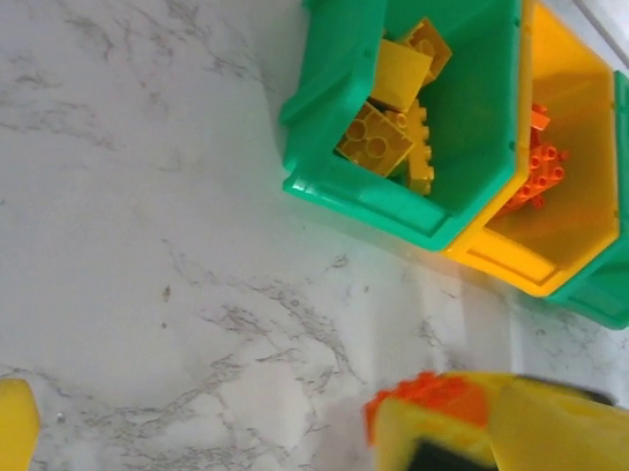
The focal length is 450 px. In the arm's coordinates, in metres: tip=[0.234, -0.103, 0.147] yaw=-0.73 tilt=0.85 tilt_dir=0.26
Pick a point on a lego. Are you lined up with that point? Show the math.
Lego: pixel (402, 69)
Spot straight below the gripper: (109, 366)
Error right in the image ≈ 0.142 m
Error up in the image ≈ 0.168 m
Image right, in the arm's axes = (cos(yaw), sin(yaw)) = (cos(-0.73), sin(-0.73)) = (0.745, -0.667)
Image up, in the arm's axes = (-sin(yaw), cos(yaw)) = (0.667, 0.745)
Move = error right × image right + error up × image up = 0.142 × (0.745, -0.667) + 0.168 × (0.667, 0.745) = (0.218, 0.030) m
Target = tip + move = (0.234, -0.103) + (0.218, 0.030) = (0.452, -0.073) m
Distance to move = √(0.218² + 0.030²) = 0.220 m
Lined up (within 0.02 m)? 0.220 ≥ 0.02, so no
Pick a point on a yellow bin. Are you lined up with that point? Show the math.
Yellow bin: pixel (576, 76)
Spot straight below the gripper: (109, 366)
Error right in the image ≈ 0.324 m
Error up in the image ≈ 0.215 m
Image right, in the arm's axes = (cos(yaw), sin(yaw)) = (cos(-0.73), sin(-0.73)) = (0.745, -0.667)
Image up, in the arm's axes = (-sin(yaw), cos(yaw)) = (0.667, 0.745)
Move = error right × image right + error up × image up = 0.324 × (0.745, -0.667) + 0.215 × (0.667, 0.745) = (0.385, -0.056) m
Target = tip + move = (0.234, -0.103) + (0.385, -0.056) = (0.619, -0.159) m
Distance to move = √(0.385² + (-0.056)²) = 0.389 m
Lined up (within 0.02 m)? 0.389 ≥ 0.02, so no
